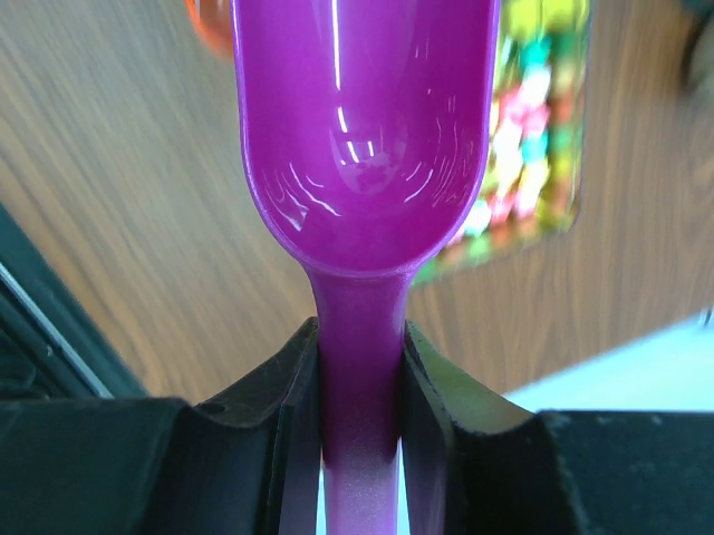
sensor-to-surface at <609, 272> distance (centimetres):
45.7
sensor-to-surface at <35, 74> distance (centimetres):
23.9
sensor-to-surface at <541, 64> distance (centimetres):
29.8
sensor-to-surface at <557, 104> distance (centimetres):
31.4
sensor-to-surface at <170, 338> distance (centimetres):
34.7
